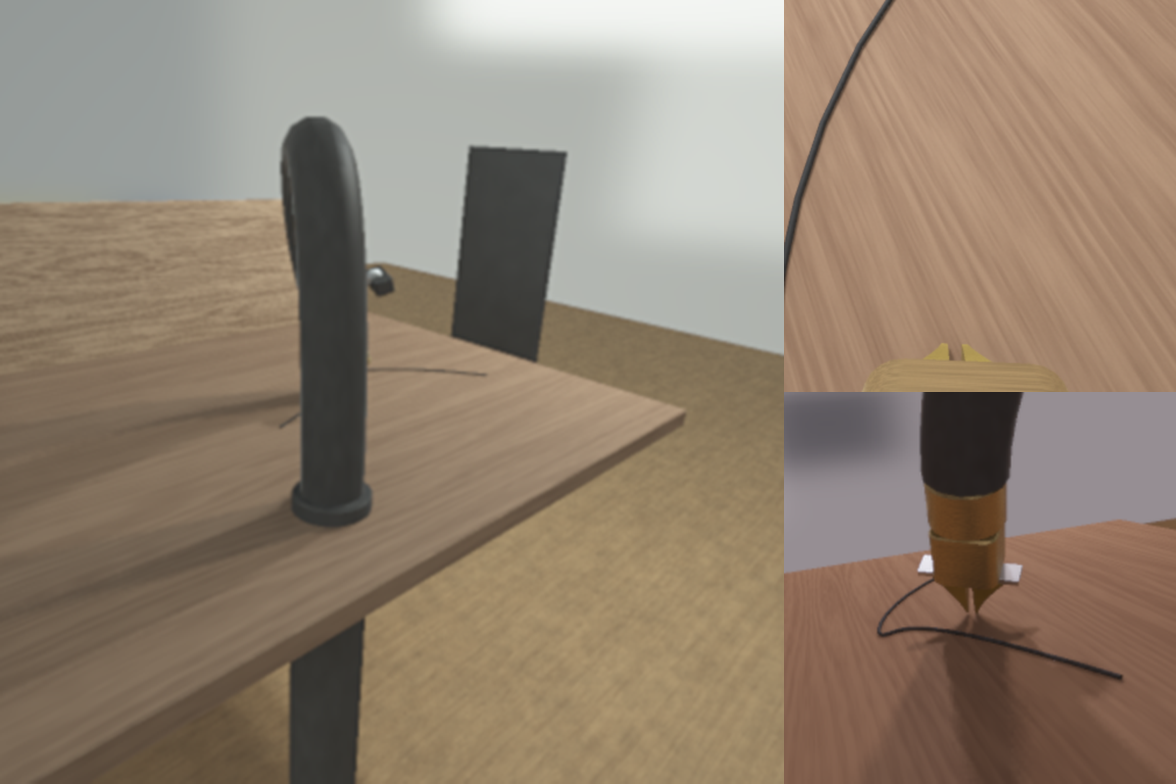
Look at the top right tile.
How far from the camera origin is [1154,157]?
18.3cm

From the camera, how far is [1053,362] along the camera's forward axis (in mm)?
154

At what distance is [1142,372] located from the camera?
0.152 m

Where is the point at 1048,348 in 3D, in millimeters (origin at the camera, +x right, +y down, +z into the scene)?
(29, 67, 156)

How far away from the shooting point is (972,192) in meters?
0.181

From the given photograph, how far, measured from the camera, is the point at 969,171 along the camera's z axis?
0.184 metres

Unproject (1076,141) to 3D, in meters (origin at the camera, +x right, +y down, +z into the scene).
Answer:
(0.049, -0.029, 0.188)

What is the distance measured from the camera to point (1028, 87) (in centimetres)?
20.0

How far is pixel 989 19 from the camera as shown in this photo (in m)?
0.217

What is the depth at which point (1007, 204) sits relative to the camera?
0.584 ft

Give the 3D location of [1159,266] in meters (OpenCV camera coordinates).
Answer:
(0.079, 0.032, 0.166)

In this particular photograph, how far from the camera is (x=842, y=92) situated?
8.07 inches
